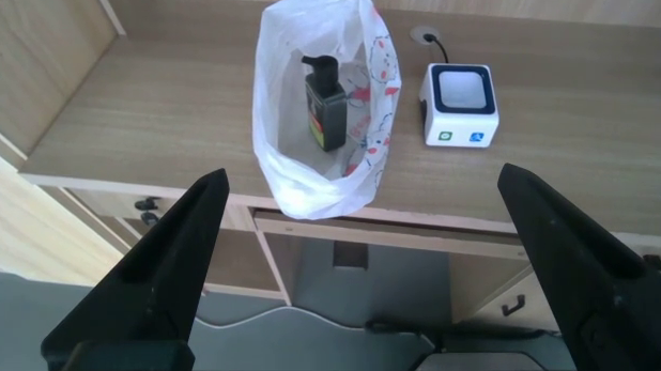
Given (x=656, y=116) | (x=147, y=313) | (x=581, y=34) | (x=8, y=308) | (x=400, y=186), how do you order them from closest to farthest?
(x=147, y=313)
(x=400, y=186)
(x=656, y=116)
(x=581, y=34)
(x=8, y=308)

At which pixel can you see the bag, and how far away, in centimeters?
[319, 102], 45.8 centimeters

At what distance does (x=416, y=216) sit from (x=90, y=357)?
0.445 metres

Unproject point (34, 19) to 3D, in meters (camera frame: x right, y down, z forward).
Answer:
(-0.433, -0.243, 0.520)

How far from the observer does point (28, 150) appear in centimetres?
52.6

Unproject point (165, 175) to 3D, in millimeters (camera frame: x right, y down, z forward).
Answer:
(-235, -13, 502)

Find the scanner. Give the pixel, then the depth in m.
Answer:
[460, 102], 0.510 m

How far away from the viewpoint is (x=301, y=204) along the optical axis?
428 millimetres

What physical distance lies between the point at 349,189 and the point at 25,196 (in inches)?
22.09

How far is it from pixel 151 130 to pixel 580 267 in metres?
0.584

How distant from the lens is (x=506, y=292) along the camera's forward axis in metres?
0.749

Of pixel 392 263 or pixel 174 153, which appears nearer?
pixel 174 153

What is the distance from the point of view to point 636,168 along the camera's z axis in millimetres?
522

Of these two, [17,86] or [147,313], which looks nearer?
[147,313]

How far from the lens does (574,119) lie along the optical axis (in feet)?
1.889

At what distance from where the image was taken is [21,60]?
505mm

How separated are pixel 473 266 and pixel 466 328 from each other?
22.7 centimetres

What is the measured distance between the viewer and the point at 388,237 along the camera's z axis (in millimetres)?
576

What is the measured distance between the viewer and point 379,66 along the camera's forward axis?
0.538 metres
